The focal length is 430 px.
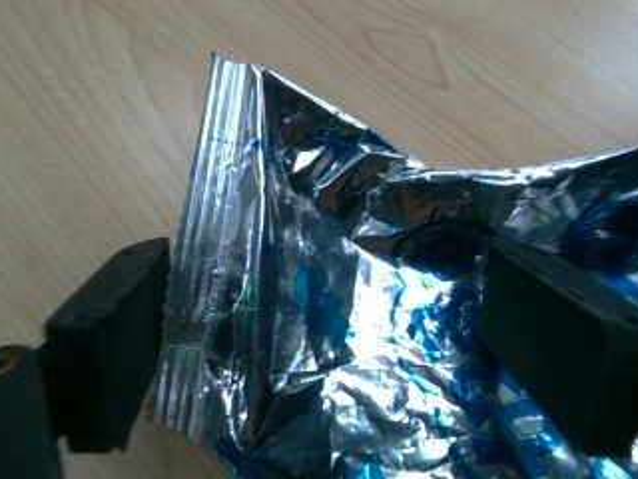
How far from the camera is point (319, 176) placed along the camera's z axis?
94 mm

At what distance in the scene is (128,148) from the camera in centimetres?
11.6

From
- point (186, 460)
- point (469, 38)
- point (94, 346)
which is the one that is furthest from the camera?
point (469, 38)

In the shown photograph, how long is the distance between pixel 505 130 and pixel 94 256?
116 mm

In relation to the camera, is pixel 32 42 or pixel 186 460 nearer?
pixel 186 460

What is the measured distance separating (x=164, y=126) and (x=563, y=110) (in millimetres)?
113

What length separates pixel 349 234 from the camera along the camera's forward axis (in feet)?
0.31

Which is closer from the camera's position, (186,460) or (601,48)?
(186,460)

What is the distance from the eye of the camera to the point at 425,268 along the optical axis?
94 mm

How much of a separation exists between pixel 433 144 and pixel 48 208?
0.10 meters

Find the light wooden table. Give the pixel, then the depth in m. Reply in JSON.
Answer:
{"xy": [16, 120], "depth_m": 0.117}

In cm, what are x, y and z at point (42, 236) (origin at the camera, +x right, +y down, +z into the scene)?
(-7.2, -0.1, 10.7)

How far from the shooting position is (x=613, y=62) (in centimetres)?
13.3

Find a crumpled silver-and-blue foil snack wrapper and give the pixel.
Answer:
(345, 300)

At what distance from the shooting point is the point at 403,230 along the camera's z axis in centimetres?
9.4

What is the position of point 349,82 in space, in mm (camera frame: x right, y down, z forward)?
(9, -45, 126)

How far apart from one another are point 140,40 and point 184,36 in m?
0.01

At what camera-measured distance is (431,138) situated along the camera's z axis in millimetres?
122

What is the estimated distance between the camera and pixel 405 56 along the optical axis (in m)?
0.13
